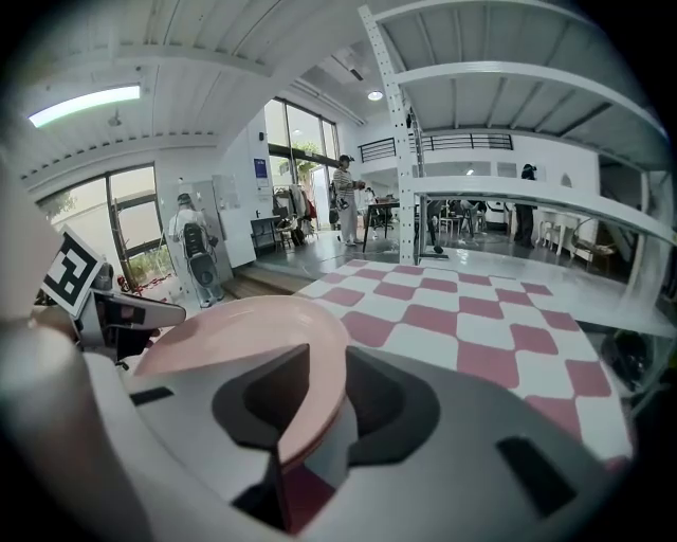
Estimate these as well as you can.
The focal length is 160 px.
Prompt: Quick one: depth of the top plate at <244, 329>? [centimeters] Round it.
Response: 17 cm

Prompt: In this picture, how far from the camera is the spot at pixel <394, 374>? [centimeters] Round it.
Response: 6 cm

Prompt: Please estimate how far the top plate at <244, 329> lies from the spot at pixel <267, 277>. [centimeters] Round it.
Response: 213 cm

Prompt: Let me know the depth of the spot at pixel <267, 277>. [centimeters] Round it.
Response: 215 cm

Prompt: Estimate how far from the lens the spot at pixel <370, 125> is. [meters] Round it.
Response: 5.07 m

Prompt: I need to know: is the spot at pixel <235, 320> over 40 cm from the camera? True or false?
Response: false

